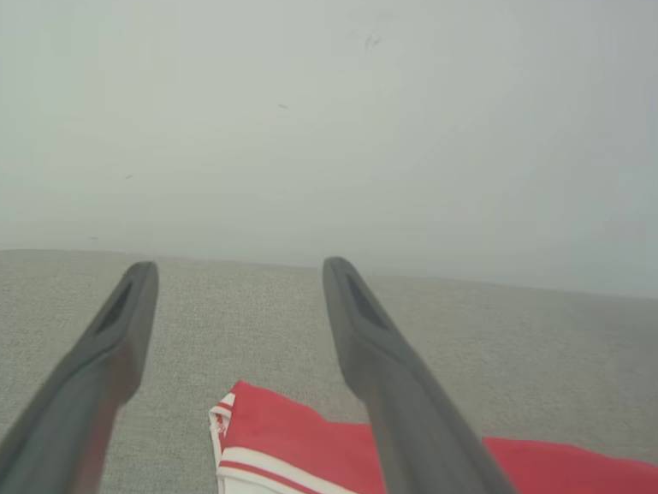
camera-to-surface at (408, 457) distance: 64 mm
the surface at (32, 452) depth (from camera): 52 mm
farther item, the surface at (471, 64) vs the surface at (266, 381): the surface at (471, 64)
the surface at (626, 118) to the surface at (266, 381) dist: 633 mm
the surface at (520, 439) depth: 312 mm
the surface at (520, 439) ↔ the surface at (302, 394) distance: 153 mm
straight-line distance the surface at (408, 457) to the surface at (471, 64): 605 mm
